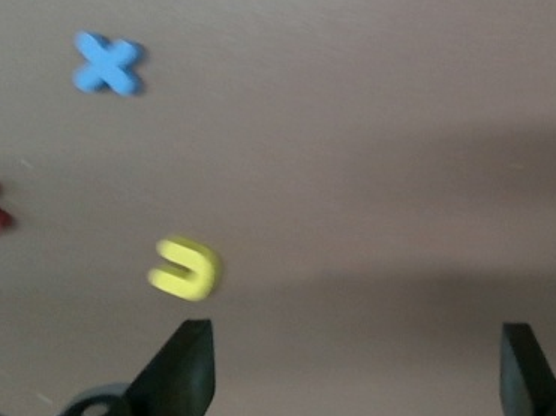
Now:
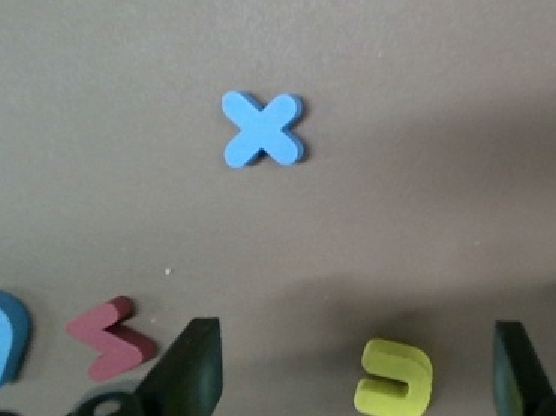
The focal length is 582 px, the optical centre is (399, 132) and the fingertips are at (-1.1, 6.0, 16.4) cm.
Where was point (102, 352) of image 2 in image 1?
out of view
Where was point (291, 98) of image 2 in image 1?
[132, 44]
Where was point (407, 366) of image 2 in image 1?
[195, 258]
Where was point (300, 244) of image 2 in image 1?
[129, 157]
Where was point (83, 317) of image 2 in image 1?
out of view
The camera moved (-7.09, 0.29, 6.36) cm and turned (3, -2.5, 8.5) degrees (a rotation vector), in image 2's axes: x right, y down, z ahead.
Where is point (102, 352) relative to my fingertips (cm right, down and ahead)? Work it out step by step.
In image 1: out of view, so can't triangulate
Depth ≈ 19.8 cm
Right of the camera ≈ -10.2 cm
Down from the camera ≈ 7.6 cm
Offset = (right, down, depth) - fingertips = (-10.2, 7.6, 19.8) - (-1.1, 6.0, 16.4) = (-9.1, 1.6, 3.4) cm
Between the fingers? no
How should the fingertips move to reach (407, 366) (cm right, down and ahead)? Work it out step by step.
In image 1: (195, 258)
Lens distortion: small
Corrected for the turn = (195, 258) rotated by (-3, 2.5, -8.5) degrees = (243, 315)
Parallax in x = 243 - 407 = -164 px
Pixels from centre = 243 - 399 = -156 px
Depth = (focal length × move right - pixels from centre × move ahead) / parallax = (582 × (-7.09) - (-156) × 6.36) / (-164) = (-4126.38 - (-992.16)) / (-164) = -3134.22 / (-164) = 19.1 cm
Right of the camera = (x - centre x) × depth / focal length = (407 - 399) × 19.1 / 582 = 0.3 cm
Down from the camera = (y - centre y) × depth / focal length = (366 - 132) × 19.1 / 582 = 7.7 cm
Offset = (right, down, depth) - fingertips = (0.3, 7.7, 19.1) - (-1.1, 6.0, 16.4) = (1.4, 1.7, 2.7) cm
Between the fingers? no
